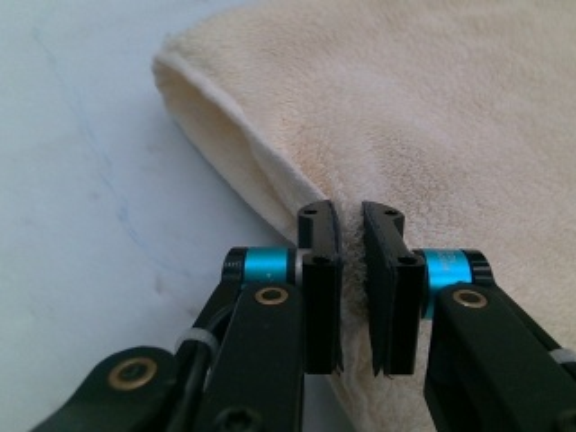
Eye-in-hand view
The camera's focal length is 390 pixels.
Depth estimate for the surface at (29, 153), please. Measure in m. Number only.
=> 0.144
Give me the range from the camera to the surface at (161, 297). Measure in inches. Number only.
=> 4.6
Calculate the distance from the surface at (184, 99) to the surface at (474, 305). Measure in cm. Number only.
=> 10.8
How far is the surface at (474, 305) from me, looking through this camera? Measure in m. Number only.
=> 0.067
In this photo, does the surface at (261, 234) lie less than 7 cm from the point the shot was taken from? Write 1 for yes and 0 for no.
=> 0
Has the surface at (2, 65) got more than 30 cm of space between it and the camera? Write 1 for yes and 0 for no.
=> 0
